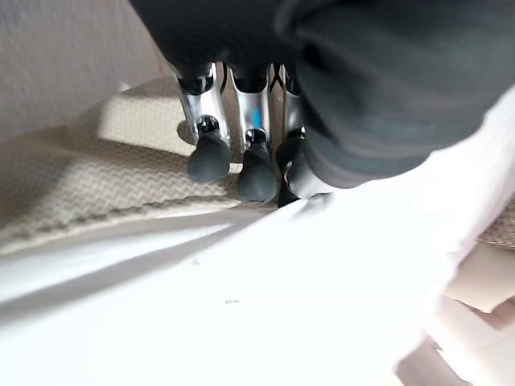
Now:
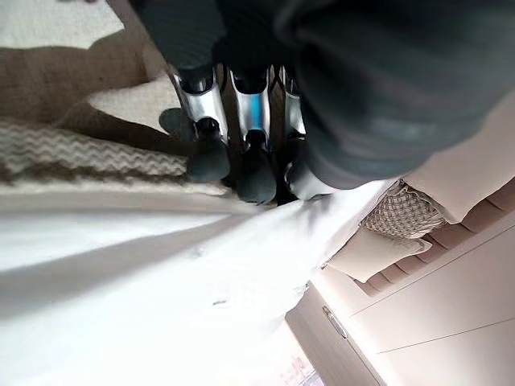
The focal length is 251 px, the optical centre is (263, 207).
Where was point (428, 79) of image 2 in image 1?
on the gripper
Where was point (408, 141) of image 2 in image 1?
on the gripper
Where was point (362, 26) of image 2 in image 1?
on the gripper
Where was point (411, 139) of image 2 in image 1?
on the gripper
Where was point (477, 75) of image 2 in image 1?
on the gripper
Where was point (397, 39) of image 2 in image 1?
on the gripper
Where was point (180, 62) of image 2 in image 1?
on the gripper
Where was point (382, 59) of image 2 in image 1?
on the gripper
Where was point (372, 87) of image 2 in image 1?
on the gripper
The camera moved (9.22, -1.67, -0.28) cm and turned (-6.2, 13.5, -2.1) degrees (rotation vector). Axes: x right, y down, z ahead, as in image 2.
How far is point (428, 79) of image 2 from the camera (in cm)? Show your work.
Same point in image 1: it moves with the camera, so can't triangulate
Depth: about 6.6 cm
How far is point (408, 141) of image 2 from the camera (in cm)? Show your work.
Same point in image 1: it moves with the camera, so can't triangulate
Depth: about 8.7 cm
